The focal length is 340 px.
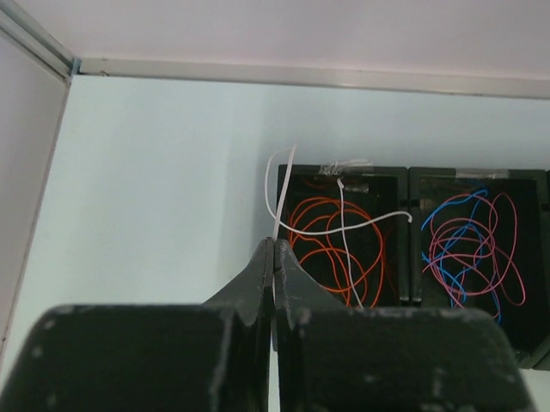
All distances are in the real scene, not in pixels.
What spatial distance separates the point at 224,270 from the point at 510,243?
298mm

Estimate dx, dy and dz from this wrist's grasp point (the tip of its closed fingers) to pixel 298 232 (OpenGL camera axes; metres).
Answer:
(0.026, -0.012, -0.213)

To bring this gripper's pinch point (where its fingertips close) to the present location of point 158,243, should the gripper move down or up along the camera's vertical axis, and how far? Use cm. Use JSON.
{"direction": "down", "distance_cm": 2.8}

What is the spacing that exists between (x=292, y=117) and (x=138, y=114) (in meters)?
0.203

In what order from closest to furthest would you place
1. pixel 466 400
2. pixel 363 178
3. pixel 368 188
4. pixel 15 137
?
pixel 466 400, pixel 363 178, pixel 368 188, pixel 15 137

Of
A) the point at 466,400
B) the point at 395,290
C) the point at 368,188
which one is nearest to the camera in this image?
the point at 466,400

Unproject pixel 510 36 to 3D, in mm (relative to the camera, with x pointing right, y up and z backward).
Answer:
(244, 175, -345)

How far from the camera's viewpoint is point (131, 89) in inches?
17.69

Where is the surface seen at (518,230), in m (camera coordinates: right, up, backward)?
(0.231, -0.025, -0.315)

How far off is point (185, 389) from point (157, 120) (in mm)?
451

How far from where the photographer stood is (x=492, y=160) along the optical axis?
384 millimetres

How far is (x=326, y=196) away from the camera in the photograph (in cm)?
38.1

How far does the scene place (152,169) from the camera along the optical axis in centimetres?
42.2

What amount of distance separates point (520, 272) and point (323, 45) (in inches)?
12.52

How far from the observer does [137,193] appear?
0.417 metres

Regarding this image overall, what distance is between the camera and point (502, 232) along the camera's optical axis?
1.101 ft

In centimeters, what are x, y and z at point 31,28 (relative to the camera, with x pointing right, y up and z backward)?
(-30.3, 21.8, -41.4)

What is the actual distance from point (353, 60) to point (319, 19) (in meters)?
0.081

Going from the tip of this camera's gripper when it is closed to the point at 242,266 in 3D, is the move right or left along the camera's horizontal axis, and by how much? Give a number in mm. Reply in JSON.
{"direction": "left", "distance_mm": 37}

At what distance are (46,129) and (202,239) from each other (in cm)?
28.3

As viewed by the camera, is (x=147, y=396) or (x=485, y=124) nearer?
(x=147, y=396)

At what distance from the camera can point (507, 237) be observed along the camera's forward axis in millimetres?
327

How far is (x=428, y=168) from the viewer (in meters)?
0.306

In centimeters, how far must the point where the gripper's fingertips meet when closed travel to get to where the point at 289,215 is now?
22.0

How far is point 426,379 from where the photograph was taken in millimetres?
29

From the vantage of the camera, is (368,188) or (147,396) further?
(368,188)

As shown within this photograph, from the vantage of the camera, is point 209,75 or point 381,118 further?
point 209,75
